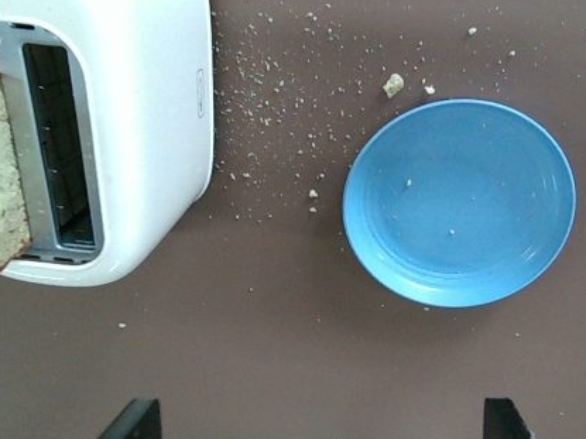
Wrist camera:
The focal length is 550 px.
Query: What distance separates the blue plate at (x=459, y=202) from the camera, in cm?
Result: 47.0 cm.
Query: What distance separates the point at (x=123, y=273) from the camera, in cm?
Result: 37.4 cm.
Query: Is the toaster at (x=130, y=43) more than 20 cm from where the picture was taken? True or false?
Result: True.
